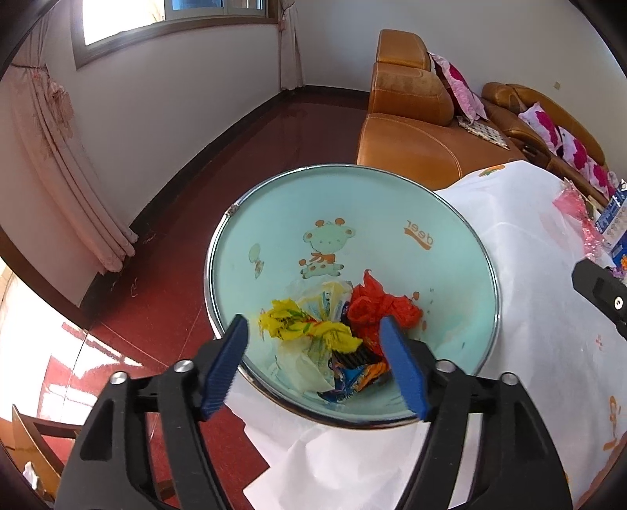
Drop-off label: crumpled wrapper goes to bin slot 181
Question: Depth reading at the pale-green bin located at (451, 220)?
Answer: 19.7 cm

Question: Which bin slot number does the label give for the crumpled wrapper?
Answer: 181

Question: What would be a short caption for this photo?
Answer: Gripper over a pale-green bin of crumpled wrappers

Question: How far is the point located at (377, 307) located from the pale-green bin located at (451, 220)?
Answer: 12.8 cm

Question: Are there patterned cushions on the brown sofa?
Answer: Yes

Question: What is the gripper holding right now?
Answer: Nothing; its jaws are open

